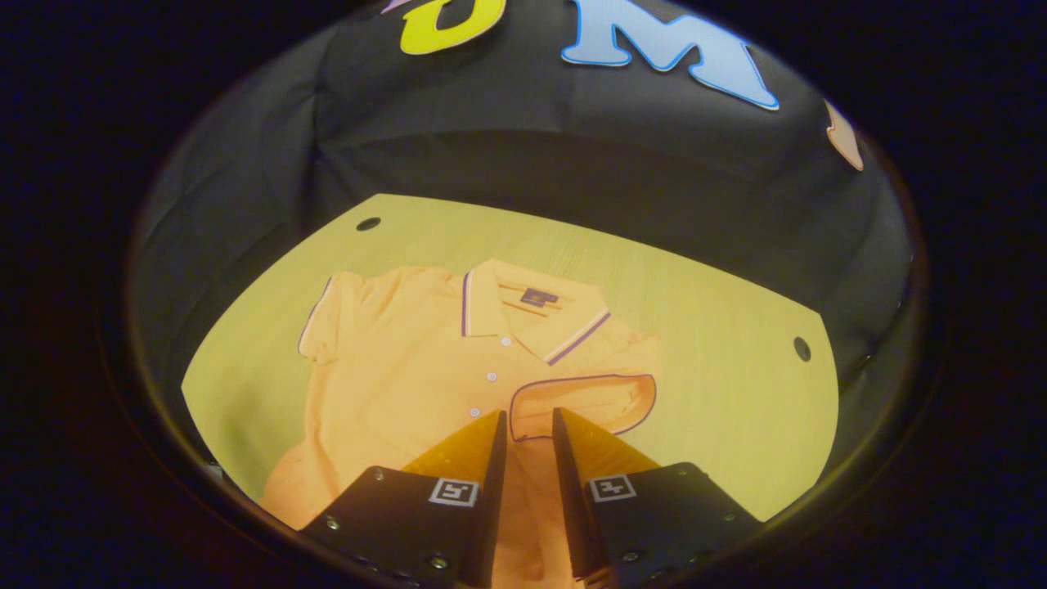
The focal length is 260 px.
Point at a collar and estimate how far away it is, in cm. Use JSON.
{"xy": [554, 336], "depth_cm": 26.4}
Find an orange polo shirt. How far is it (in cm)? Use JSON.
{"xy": [438, 348], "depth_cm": 24.4}
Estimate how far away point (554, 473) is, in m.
0.160
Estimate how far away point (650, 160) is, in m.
0.318
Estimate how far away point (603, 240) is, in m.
0.431
